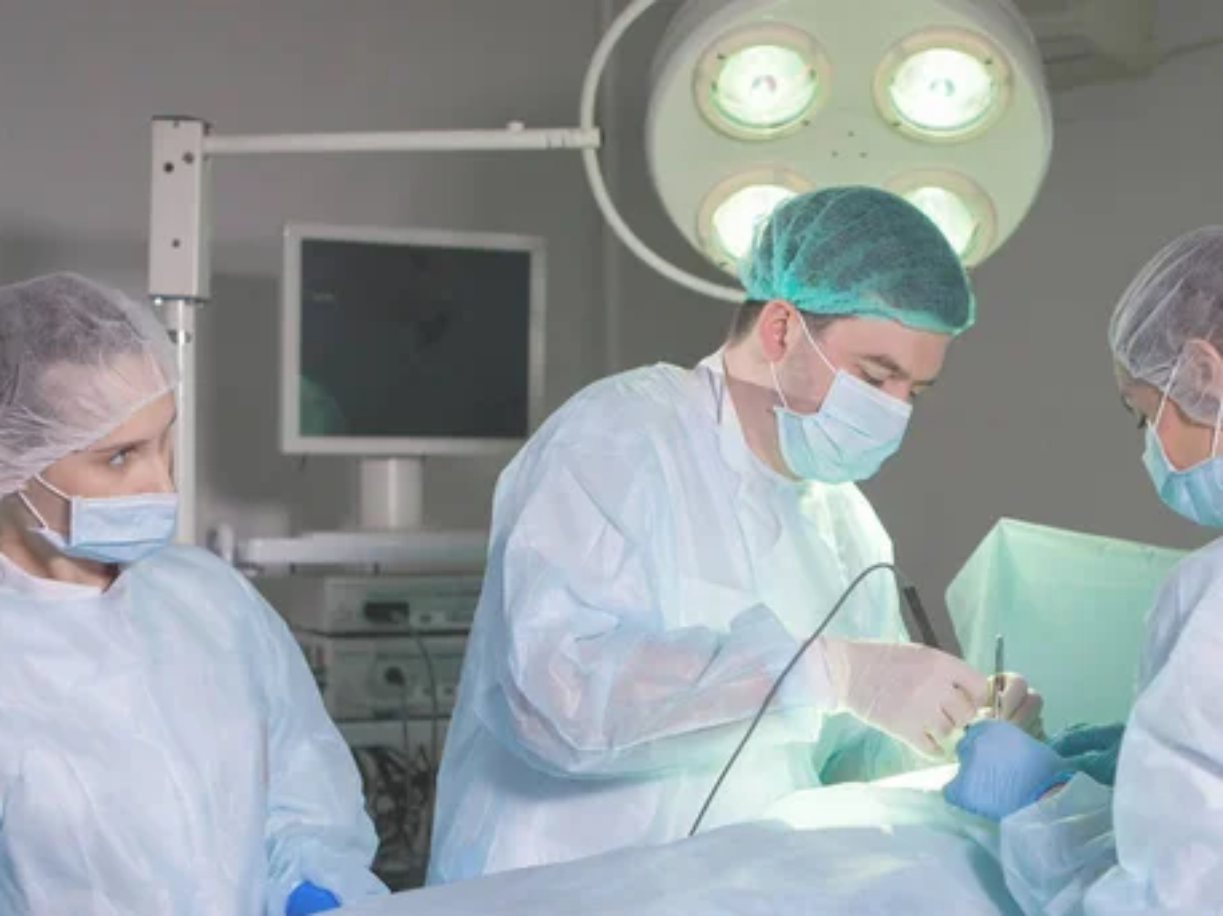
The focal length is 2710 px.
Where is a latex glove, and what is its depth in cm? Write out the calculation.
Location: (905, 689)
Edges: (825, 657), (972, 716)
Span in pixels = √((972 - 825)² + (716 - 657)²) = 158 px
Actual span ≈ 16.1 cm
Distance = focal length × actual span / span in pixels = 2710 × 16.1 / 158 = 276.1 cm
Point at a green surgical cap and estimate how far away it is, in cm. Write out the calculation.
Location: (860, 261)
Edges: (758, 237), (972, 290)
Span in pixels = √((972 - 758)² + (290 - 237)²) = 220 px
Actual span ≈ 23.4 cm
Distance = focal length × actual span / span in pixels = 2710 × 23.4 / 220 = 288.2 cm
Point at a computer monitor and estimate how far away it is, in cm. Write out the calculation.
Location: (410, 341)
Edges: (285, 346), (544, 336)
Span in pixels = √((544 - 285)² + (346 - 336)²) = 259 px
Actual span ≈ 42.6 cm
Distance = focal length × actual span / span in pixels = 2710 × 42.6 / 259 = 445.7 cm
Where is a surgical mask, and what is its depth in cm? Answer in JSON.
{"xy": [1200, 480], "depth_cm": 248.6}
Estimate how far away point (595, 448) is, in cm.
281.7
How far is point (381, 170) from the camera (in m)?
5.010
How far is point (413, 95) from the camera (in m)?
5.018
